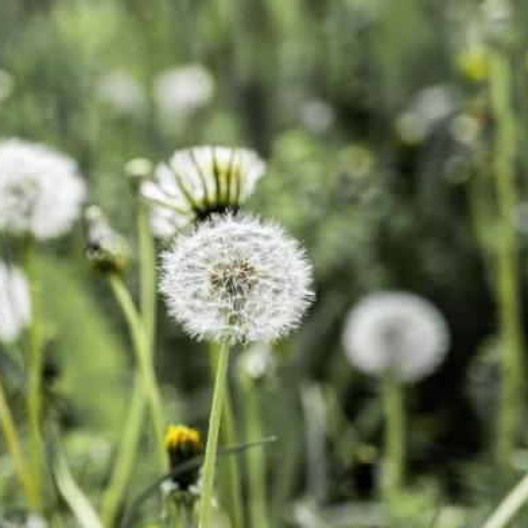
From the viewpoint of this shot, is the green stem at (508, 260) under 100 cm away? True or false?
true
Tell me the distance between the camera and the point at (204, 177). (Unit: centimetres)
Roughly 43.0 cm from the viewpoint.
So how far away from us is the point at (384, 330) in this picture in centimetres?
Roughly 68.7 cm.
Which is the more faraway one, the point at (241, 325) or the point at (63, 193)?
Looks like the point at (63, 193).
